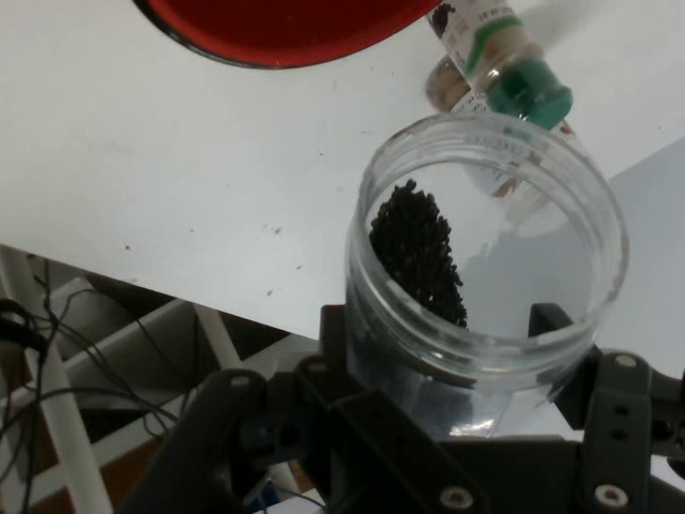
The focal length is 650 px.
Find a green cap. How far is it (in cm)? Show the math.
Position in the image: (529, 93)
Edge pixels: (506, 72), (554, 125)
Size in pixels = sqrt((554 - 506)**2 + (125 - 72)**2) = 72 px
Real size ~ 3.6 cm
Depth = focal length * real size / size in pixels = 650 * 3.6 / 72 = 32.5 cm
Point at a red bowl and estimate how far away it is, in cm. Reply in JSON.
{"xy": [243, 32], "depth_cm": 23.9}
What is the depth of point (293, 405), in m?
0.136
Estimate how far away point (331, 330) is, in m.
0.167
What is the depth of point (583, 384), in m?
0.153
